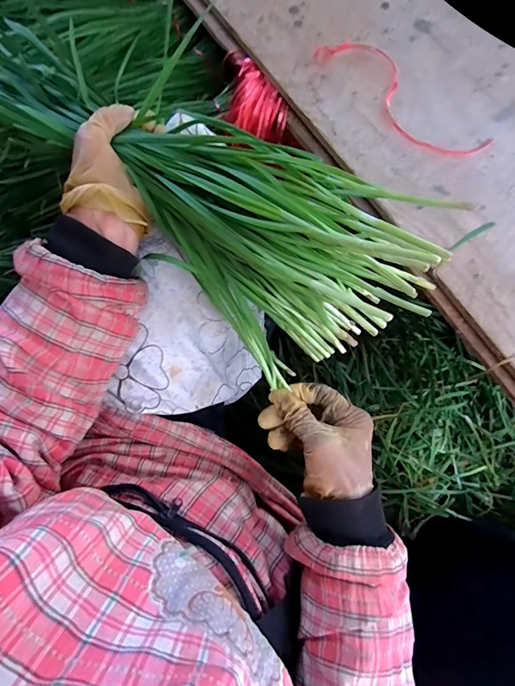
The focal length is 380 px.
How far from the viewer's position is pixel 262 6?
482 mm

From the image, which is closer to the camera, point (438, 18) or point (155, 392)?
point (155, 392)

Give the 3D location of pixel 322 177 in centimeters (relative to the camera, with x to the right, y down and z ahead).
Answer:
(4.8, -12.2, 27.7)

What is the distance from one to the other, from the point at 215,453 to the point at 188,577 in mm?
137

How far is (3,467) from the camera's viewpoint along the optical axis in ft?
0.853

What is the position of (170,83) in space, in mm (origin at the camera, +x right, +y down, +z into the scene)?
(-127, -380, 549)

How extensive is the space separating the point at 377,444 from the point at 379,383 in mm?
108

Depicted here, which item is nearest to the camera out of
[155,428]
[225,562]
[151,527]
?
[151,527]

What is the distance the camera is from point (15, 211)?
51.4cm

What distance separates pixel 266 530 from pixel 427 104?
19.91 inches

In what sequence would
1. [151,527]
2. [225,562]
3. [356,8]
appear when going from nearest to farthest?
[151,527], [225,562], [356,8]

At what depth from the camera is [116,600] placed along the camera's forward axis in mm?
205

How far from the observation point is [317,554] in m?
0.281

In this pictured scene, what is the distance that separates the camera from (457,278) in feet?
1.322

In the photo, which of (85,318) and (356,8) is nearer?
(85,318)

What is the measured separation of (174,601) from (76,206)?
277 mm

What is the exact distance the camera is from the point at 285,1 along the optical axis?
48.3 cm

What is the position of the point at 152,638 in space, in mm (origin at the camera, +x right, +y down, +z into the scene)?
(-54, 151, 192)

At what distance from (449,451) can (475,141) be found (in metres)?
0.409

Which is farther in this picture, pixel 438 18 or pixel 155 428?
pixel 438 18

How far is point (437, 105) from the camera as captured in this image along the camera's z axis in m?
0.448

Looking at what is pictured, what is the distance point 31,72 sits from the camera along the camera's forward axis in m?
0.341

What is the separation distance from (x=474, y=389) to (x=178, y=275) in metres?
0.585
